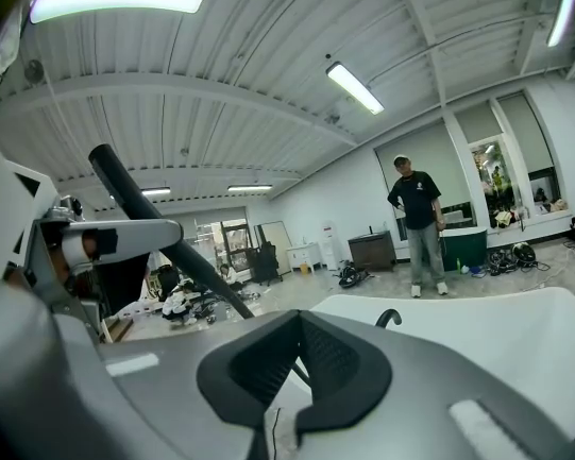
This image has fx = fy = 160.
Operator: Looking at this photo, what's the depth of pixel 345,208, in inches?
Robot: Roughly 145 inches.
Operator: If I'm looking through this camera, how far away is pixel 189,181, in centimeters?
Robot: It's about 338 centimeters away.
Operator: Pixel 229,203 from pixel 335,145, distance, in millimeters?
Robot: ~3611 millimeters
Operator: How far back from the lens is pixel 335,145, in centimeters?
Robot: Approximately 325 centimeters.
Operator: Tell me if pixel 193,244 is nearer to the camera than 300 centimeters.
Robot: no
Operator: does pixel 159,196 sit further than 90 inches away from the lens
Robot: yes
